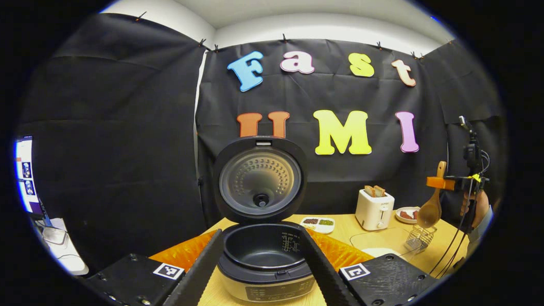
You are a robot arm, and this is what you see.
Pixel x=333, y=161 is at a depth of 910 millimetres.
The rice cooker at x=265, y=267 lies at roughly 217 millimetres from the camera.
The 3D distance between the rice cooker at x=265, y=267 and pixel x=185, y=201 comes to 857 millimetres.
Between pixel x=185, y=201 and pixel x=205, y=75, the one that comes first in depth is pixel x=185, y=201.
